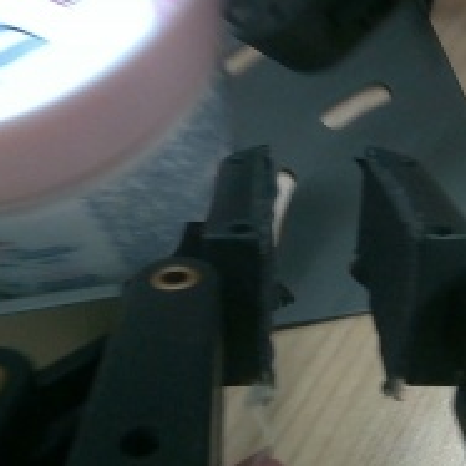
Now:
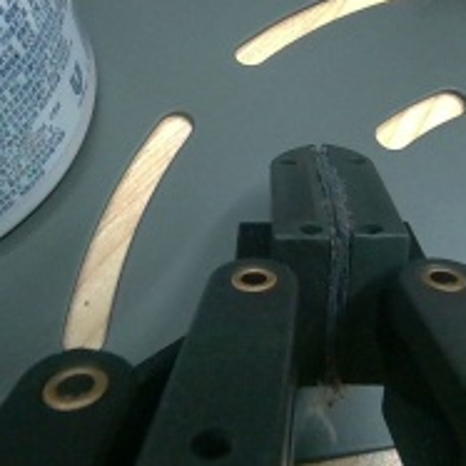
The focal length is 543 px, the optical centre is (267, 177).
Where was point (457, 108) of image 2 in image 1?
[385, 98]
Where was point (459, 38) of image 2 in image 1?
[391, 47]
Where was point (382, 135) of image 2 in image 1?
[327, 120]
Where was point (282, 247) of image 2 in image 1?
on the gripper
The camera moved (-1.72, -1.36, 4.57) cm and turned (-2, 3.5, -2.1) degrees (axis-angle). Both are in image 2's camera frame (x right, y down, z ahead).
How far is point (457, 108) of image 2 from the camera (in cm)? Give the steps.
Same point in image 1: (385, 98)
Lens distortion: small
With the camera's turn undone = (385, 98) rotated by (2, -3.5, 2.1) degrees = (354, 83)
Shift in x = 354 - 457 = -103 px
Pixels from centre = 354 - 267 = 87 px
Depth = (focal length * move right - pixels from centre * move ahead) / shift = (543 * (-1.72) - 87 * 4.57) / (-103) = (-933.96 - 397.59) / (-103) = -1331.55 / (-103) = 12.9 cm
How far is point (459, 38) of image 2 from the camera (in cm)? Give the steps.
Same point in image 1: (391, 47)
Lens distortion: small
With the camera's turn undone = (391, 47) rotated by (2, -3.5, 2.1) degrees = (362, 33)
Shift in x = 362 - 459 = -97 px
Pixels from centre = 362 - 267 = 95 px
Depth = (focal length * move right - pixels from centre * move ahead) / shift = (543 * (-1.72) - 95 * 4.57) / (-97) = (-933.96 - 434.15) / (-97) = -1368.11 / (-97) = 14.1 cm
